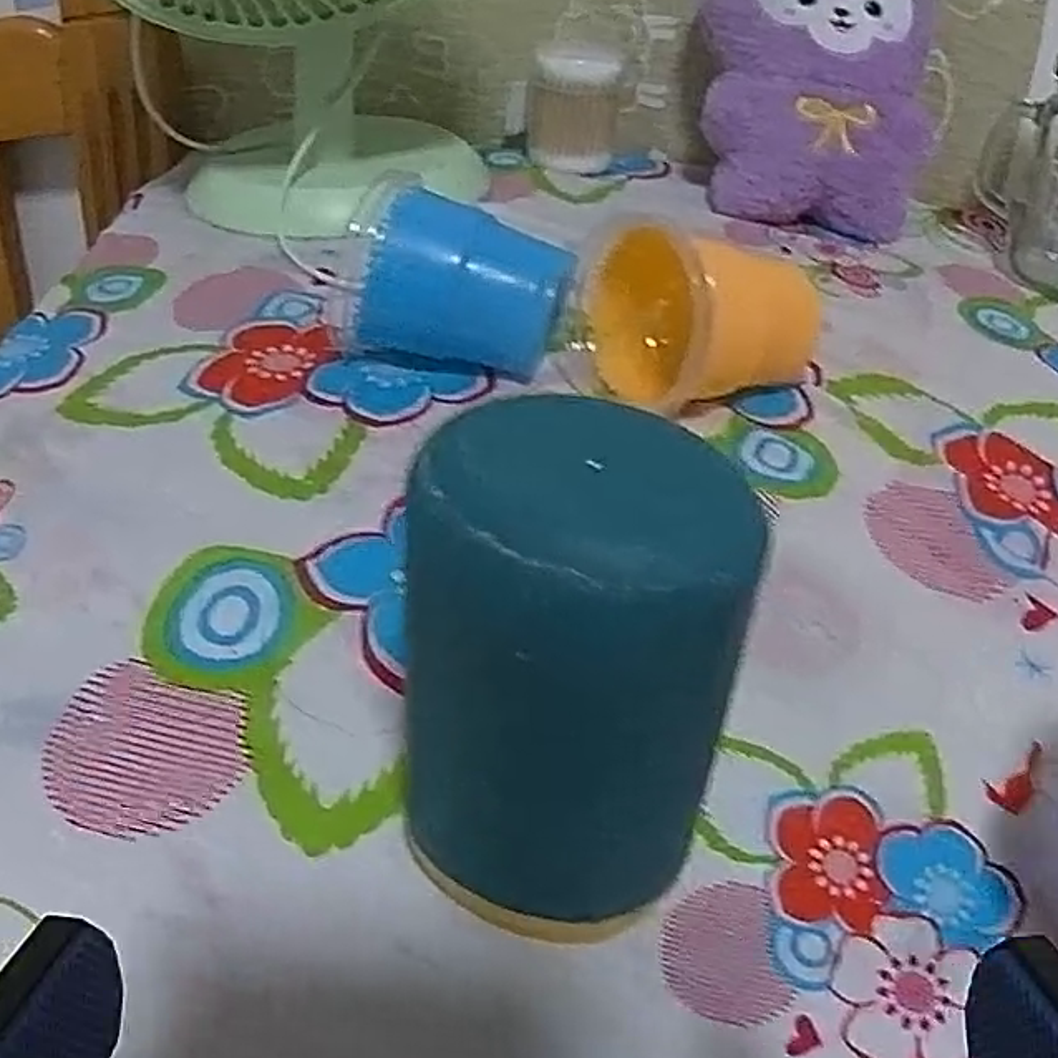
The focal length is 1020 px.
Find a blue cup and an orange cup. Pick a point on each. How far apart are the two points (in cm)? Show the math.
Blue cup: pixel (455, 284), depth ~ 35.9 cm
Orange cup: pixel (695, 317), depth ~ 34.0 cm
Gap in the image plane ~ 8.7 cm
Depth gap = 35.9 - 34.0 = 1.9 cm
Straight-line distance = sqrt(gap in the image plane**2 + depth gap**2) = sqrt(8.7**2 + 1.9**2) = 8.9 cm
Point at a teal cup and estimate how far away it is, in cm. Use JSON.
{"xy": [579, 690], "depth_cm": 16.5}
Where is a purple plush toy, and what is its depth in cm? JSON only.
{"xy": [820, 77], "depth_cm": 48.4}
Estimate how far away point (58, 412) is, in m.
0.363
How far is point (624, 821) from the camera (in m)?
0.190
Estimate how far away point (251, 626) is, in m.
0.285
